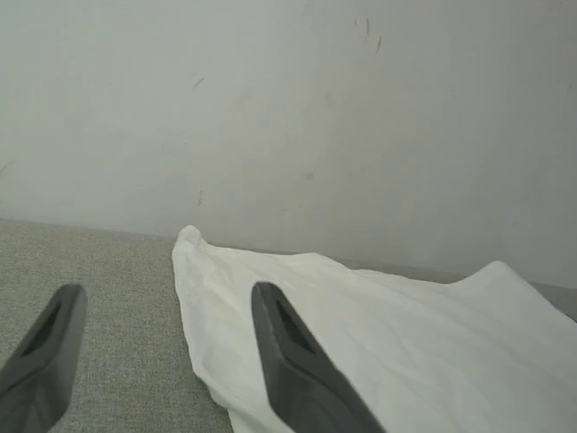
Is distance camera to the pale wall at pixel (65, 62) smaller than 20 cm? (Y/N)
N

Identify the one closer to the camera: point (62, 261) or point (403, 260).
point (62, 261)

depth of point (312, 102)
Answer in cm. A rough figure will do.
50 cm

